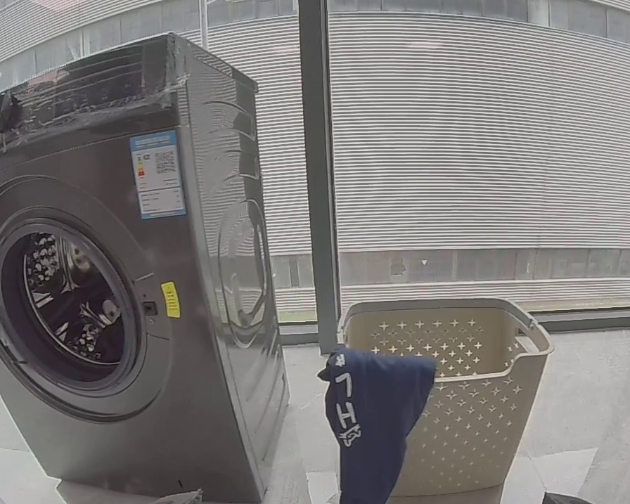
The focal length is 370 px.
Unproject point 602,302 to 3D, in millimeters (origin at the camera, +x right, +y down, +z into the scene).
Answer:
(1228, 179, 1272)

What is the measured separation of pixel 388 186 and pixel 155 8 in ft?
3.367

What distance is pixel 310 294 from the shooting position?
4.341 ft

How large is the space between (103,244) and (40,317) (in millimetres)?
326

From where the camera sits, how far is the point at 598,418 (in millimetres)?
743

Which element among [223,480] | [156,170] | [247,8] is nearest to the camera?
[156,170]

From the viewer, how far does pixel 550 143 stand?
1.141 metres

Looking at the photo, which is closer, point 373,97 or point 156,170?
point 156,170

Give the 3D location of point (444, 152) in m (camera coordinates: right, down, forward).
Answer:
(0.427, -0.349, 1.190)

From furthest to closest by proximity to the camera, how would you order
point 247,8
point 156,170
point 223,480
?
point 247,8
point 223,480
point 156,170

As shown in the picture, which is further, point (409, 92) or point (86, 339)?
point (409, 92)

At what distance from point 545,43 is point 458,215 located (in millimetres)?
695

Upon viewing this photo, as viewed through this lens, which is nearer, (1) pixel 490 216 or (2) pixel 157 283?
(2) pixel 157 283

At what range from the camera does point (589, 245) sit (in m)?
1.220

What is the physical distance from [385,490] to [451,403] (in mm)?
200

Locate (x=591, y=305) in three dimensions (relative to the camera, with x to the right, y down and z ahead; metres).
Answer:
(1.174, 0.192, 1.282)

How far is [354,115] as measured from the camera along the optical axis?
1180 millimetres

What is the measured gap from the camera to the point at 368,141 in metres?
1.199

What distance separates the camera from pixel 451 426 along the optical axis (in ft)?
1.854

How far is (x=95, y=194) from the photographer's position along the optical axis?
49.5 centimetres

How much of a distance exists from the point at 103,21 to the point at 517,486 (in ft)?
6.217

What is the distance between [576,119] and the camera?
1103 mm

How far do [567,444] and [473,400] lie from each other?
17.09 inches
